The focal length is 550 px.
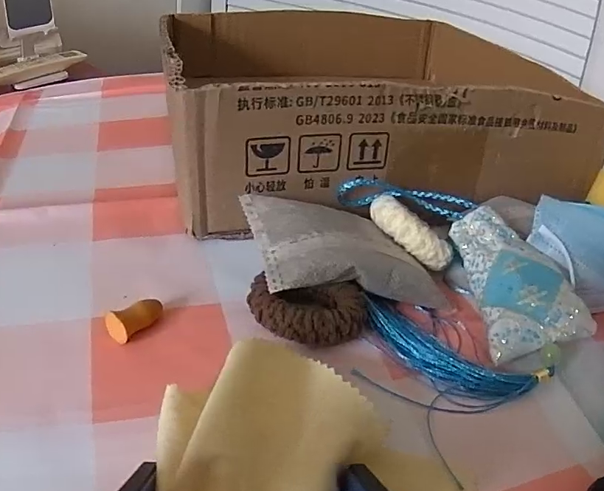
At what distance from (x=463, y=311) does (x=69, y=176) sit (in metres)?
0.231

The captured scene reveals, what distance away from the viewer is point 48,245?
0.246 m

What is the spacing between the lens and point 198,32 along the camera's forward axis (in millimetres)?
425

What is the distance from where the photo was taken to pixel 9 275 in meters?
0.224

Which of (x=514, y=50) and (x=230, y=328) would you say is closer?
(x=230, y=328)

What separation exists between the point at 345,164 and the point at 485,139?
76 millimetres

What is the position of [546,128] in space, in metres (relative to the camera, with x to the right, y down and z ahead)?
(0.131, -0.067, 0.273)

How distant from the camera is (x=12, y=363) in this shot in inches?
7.21

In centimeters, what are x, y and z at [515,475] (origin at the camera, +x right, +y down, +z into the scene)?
(7.4, 7.4, 16.4)

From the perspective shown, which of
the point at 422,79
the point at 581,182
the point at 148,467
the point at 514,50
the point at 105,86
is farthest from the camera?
the point at 514,50

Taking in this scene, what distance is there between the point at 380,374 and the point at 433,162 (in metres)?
0.118

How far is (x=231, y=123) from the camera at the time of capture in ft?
0.751

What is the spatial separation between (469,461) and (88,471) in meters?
0.124

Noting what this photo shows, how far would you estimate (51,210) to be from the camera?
0.880 feet

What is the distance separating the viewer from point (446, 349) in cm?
20.9

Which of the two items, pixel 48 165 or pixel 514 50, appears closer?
pixel 48 165

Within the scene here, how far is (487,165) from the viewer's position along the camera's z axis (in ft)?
0.907

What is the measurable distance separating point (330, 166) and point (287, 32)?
0.801 feet

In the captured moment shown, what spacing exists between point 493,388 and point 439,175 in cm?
11.8

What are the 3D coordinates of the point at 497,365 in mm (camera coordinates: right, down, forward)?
(76, 44, 200)

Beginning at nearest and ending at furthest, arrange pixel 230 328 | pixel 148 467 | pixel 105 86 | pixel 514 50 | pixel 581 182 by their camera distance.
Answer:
pixel 148 467 → pixel 230 328 → pixel 581 182 → pixel 105 86 → pixel 514 50

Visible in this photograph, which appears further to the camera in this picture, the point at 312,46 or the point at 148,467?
the point at 312,46

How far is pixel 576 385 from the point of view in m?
0.201
